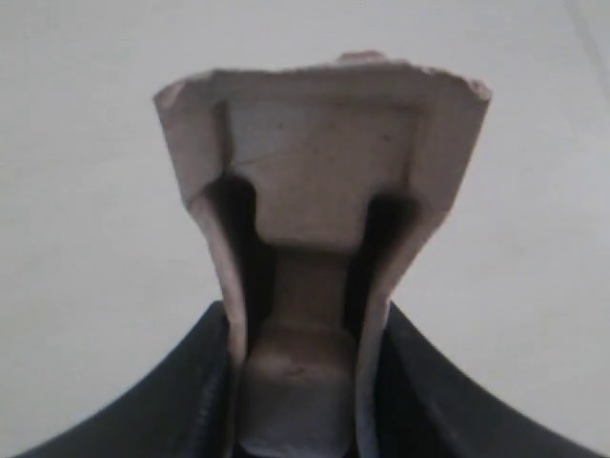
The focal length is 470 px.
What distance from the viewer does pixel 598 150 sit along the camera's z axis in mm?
343

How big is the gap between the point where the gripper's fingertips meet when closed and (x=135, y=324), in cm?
21.0

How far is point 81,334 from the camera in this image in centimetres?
29.3

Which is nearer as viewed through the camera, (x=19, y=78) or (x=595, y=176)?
(x=19, y=78)

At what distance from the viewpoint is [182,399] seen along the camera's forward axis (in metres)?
0.07

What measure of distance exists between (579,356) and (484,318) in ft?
0.23

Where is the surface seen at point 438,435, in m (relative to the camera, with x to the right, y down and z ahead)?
(0.018, 0.031, 0.065)

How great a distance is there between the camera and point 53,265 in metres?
0.29

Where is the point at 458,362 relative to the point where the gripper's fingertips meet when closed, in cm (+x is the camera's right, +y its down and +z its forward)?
(10.5, 7.0, 19.7)

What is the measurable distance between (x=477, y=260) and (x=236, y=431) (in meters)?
0.26

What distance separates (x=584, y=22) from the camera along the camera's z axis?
352 millimetres

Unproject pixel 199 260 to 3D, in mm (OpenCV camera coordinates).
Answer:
(-67, 33, 304)

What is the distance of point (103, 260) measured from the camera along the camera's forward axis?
29.7 centimetres

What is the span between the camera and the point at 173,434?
6.5 centimetres

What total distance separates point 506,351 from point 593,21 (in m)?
0.25

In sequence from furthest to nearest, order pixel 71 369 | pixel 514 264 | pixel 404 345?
pixel 514 264 > pixel 71 369 > pixel 404 345

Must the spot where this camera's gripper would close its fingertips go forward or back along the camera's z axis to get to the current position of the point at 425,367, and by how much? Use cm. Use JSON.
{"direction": "back", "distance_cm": 3.5}

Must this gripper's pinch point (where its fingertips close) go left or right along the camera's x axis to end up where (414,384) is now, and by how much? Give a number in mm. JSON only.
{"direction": "right", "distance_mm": 19}

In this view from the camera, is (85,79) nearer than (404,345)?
No

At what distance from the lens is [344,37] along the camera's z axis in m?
0.33

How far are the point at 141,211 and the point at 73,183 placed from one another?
45 millimetres

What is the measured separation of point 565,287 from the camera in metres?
0.33

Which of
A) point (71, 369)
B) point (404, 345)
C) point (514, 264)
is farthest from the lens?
point (514, 264)

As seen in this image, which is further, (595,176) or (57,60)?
(595,176)

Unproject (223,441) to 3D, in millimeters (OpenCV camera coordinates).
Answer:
(-16, 47, 97)

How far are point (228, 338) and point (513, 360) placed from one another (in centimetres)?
28.3

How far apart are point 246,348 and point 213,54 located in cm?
25.6
